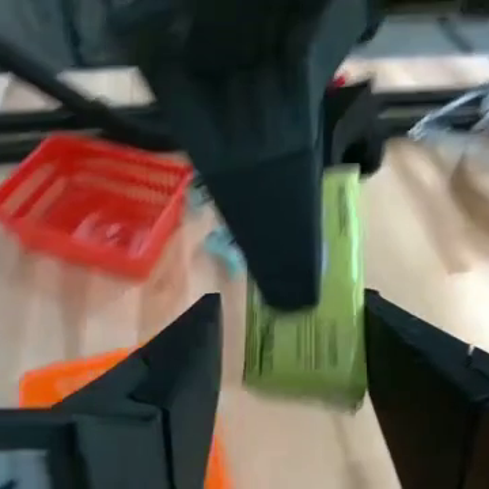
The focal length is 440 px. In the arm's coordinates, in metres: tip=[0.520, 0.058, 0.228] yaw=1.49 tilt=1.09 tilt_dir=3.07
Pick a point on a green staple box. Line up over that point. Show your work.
Green staple box: at (304, 344)
Where the gripper would land: (298, 319)
Error right in the picture ≈ 0.001 m
Error up in the picture ≈ -0.010 m
Picture right, in the arm's axes = (cos(yaw), sin(yaw)) = (cos(1.49), sin(1.49)) = (0.081, 0.997)
Picture up, in the arm's axes = (-sin(yaw), cos(yaw)) = (-0.997, 0.081)
Move = error right × picture right + error up × picture up = 0.001 × (0.081, 0.997) + (-0.010) × (-0.997, 0.081) = (0.010, 0.000) m
Goal = tip + move = (0.520, 0.058) + (0.010, 0.000) = (0.530, 0.058) m
Length of the move = √(0.010² + 0.000²) = 0.010 m
Lined up already (within 0.02 m)? 0.010 < 0.02, so yes
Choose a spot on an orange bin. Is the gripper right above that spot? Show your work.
Orange bin: at (87, 201)
Where the gripper would land: (298, 319)
Error right in the picture ≈ -0.188 m
Error up in the picture ≈ 0.273 m
Picture right, in the arm's axes = (cos(yaw), sin(yaw)) = (cos(1.49), sin(1.49)) = (0.081, 0.997)
Picture up, in the arm's axes = (-sin(yaw), cos(yaw)) = (-0.997, 0.081)
Move = error right × picture right + error up × picture up = -0.188 × (0.081, 0.997) + 0.273 × (-0.997, 0.081) = (-0.287, -0.165) m
Goal = tip + move = (0.520, 0.058) + (-0.287, -0.165) = (0.233, -0.107) m
Length of the move = √((-0.287)² + (-0.165)²) = 0.331 m
Lined up (within 0.02 m)? 0.331 ≥ 0.02, so no
